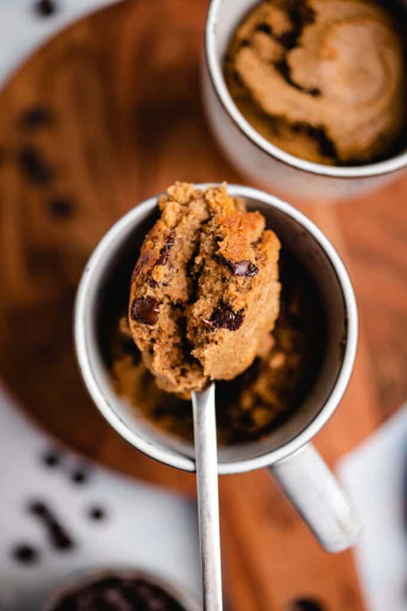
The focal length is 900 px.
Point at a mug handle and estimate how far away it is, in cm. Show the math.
Pixel: (318, 499)
Endpoints: (290, 454), (350, 546)
Size in pixels = √((350 - 290)² + (546 - 454)²) = 110 px
Physical size ≈ 3.2 cm
Depth = focal length × physical size / size in pixels = 900 × 3.2 / 110 = 26.2 cm
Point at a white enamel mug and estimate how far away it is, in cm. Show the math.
Pixel: (307, 416)
Endpoints: (120, 221), (358, 530)
Size in pixels = √((358 - 120)² + (530 - 221)²) = 390 px
Physical size ≈ 11.6 cm
Depth = focal length × physical size / size in pixels = 900 × 11.6 / 390 = 26.8 cm
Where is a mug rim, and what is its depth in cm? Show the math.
Pixel: (174, 454)
Endpoints: (76, 349), (357, 332)
Size in pixels = √((357 - 76)² + (349 - 332)²) = 282 px
Physical size ≈ 8.3 cm
Depth = focal length × physical size / size in pixels = 900 × 8.3 / 282 = 26.5 cm
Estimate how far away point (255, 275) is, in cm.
24.7
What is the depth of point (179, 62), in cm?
34.8
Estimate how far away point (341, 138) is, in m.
0.309
